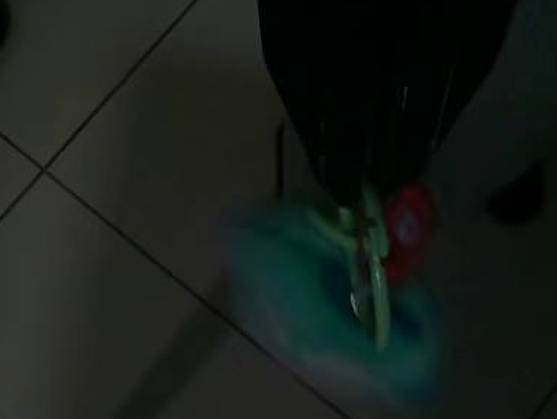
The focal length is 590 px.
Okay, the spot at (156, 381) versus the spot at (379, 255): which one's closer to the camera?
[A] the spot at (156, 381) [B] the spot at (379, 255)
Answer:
B
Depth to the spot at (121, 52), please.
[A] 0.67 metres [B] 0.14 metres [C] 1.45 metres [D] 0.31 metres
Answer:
A
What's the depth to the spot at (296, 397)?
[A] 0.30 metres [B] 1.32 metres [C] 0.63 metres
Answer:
C
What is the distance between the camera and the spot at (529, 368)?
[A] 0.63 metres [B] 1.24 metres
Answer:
A
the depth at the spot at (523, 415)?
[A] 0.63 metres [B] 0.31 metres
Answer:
A
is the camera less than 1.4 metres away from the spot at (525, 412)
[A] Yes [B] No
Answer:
A
